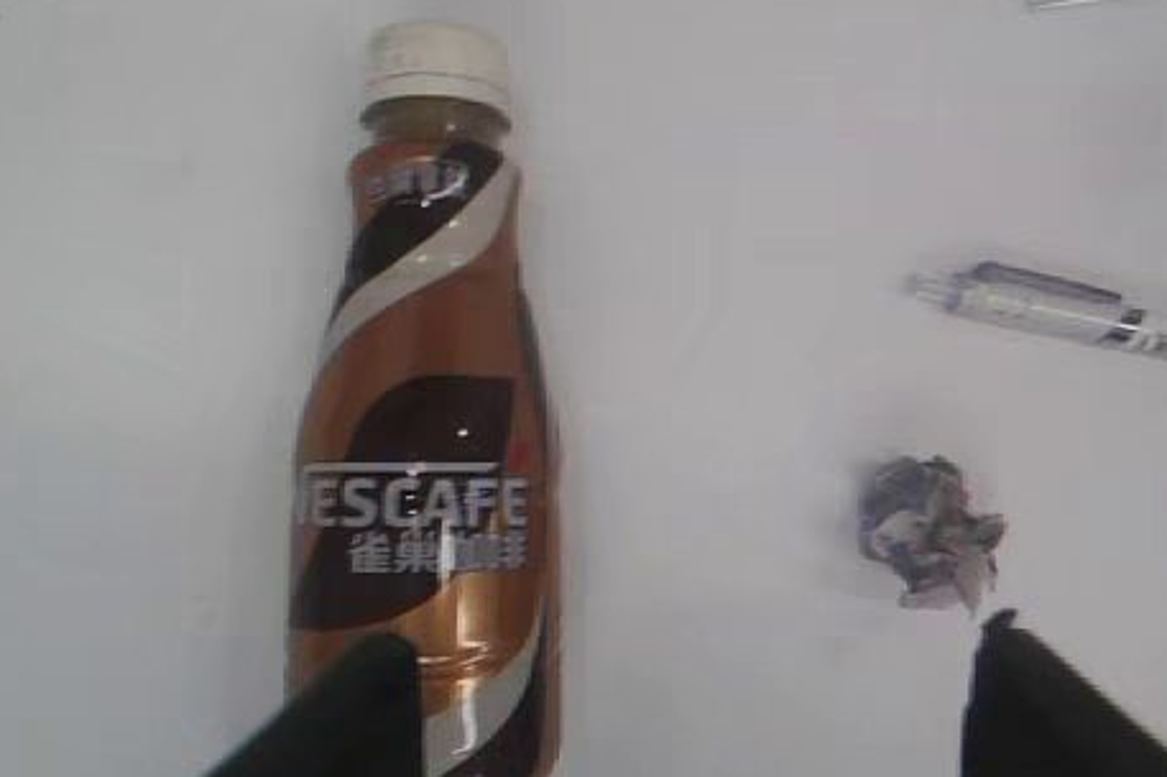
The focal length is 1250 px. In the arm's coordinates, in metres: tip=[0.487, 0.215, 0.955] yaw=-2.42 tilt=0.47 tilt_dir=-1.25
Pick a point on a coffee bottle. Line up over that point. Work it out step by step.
Coffee bottle: at (430, 538)
Spot straight below the gripper: (553, 582)
Error right in the picture ≈ -0.025 m
Error up in the picture ≈ 0.010 m
Picture right, in the arm's axes = (cos(yaw), sin(yaw)) = (cos(-2.42), sin(-2.42)) = (-0.751, -0.661)
Picture up, in the arm's axes = (-sin(yaw), cos(yaw)) = (0.661, -0.751)
Move = error right · picture right + error up · picture up = -0.025 · (-0.751, -0.661) + 0.010 · (0.661, -0.751) = (0.025, 0.009) m
Target = tip + move = (0.487, 0.215) + (0.025, 0.009) = (0.512, 0.224) m
Distance to move = √(0.025² + 0.009²) = 0.027 m
Lined up already (within 0.02 m)? 0.027 ≥ 0.02, so no
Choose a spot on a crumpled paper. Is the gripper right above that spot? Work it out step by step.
Crumpled paper: at (928, 532)
Spot straight below the gripper: (553, 582)
Error right in the picture ≈ 0.093 m
Error up in the picture ≈ 0.009 m
Picture right, in the arm's axes = (cos(yaw), sin(yaw)) = (cos(-2.42), sin(-2.42)) = (-0.751, -0.661)
Picture up, in the arm's axes = (-sin(yaw), cos(yaw)) = (0.661, -0.751)
Move = error right · picture right + error up · picture up = 0.093 · (-0.751, -0.661) + 0.009 · (0.661, -0.751) = (-0.064, -0.068) m
Target = tip + move = (0.487, 0.215) + (-0.064, -0.068) = (0.423, 0.147) m
Distance to move = √((-0.064)² + (-0.068)²) = 0.093 m
Lined up (within 0.02 m)? 0.093 ≥ 0.02, so no
